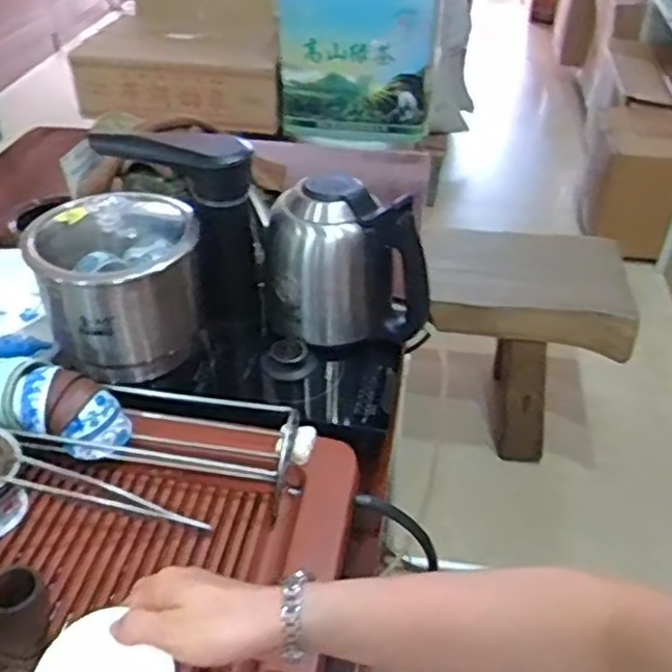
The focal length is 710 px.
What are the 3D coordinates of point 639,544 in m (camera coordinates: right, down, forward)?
(0.646, 0.445, 1.512)

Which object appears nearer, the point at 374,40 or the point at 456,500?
the point at 456,500

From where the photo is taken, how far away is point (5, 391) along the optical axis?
62.7 centimetres

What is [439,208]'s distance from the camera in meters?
2.74

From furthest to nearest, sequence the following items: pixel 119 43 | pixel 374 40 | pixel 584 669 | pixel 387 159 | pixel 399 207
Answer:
pixel 119 43 → pixel 374 40 → pixel 387 159 → pixel 399 207 → pixel 584 669

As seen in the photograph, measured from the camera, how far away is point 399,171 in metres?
1.22

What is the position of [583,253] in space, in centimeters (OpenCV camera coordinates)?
(54.1, -18.0, 155.5)

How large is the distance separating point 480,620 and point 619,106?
2294 mm

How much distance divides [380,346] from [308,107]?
136.5 cm

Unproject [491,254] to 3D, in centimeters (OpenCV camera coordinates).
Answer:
(35.8, -18.8, 164.0)

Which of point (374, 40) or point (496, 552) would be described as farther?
point (374, 40)

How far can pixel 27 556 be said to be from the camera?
1.951 ft

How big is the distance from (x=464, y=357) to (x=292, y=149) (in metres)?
0.98

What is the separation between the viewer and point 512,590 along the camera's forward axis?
1.450 feet

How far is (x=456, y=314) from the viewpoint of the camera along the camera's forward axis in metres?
1.52

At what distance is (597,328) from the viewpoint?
1.47m

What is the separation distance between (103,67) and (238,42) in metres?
0.48

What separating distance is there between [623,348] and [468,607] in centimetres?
112.4

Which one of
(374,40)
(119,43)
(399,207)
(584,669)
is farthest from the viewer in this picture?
(119,43)

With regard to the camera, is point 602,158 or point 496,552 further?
point 602,158

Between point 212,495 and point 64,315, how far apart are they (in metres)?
0.22

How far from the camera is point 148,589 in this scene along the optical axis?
46.7 centimetres

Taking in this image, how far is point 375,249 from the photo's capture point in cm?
71.9
